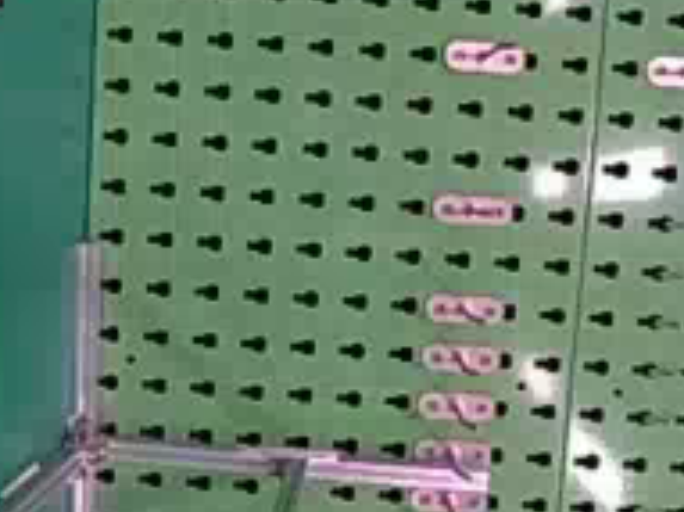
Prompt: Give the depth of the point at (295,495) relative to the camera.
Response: 68 cm

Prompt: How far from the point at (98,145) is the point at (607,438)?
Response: 60 cm

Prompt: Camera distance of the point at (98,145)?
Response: 78 cm

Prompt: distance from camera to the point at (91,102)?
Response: 77 cm

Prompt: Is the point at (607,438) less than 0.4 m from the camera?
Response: No

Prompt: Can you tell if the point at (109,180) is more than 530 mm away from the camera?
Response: Yes

